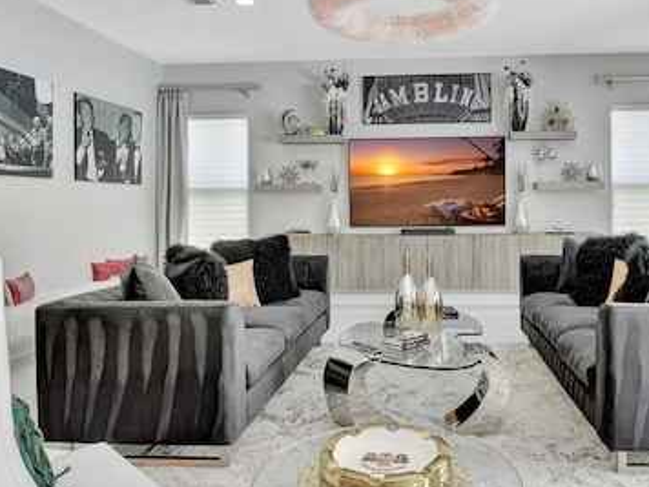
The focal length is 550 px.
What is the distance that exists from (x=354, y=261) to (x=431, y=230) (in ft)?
3.02

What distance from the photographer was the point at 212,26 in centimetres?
499

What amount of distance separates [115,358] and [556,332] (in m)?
2.27

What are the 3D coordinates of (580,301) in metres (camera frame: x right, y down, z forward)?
(1.77, 0.40, 3.60)

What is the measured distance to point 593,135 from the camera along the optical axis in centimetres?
574

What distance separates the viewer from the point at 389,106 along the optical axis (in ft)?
19.9

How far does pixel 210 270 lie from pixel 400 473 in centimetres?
205

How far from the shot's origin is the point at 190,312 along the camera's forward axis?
8.18ft

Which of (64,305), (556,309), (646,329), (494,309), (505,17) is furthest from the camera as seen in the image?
(494,309)

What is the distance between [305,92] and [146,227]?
2.31m

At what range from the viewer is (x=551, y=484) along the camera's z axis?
216 centimetres

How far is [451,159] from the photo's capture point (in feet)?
19.7

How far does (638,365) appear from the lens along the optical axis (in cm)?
215

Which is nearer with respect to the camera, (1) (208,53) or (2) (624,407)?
(2) (624,407)

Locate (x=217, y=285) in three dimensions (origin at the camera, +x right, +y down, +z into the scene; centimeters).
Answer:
(-57, 22, 316)

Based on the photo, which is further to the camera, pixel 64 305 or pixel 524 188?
pixel 524 188

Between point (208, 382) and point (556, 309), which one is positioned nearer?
point (208, 382)

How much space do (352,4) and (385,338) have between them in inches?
66.0

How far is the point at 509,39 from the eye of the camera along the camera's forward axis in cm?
514

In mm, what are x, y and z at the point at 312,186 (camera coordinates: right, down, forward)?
(-104, -647, 6245)

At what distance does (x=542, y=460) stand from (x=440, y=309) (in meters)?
0.95

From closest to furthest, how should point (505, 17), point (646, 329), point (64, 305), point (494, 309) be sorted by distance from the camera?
point (646, 329)
point (64, 305)
point (505, 17)
point (494, 309)

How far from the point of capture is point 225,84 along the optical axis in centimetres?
640
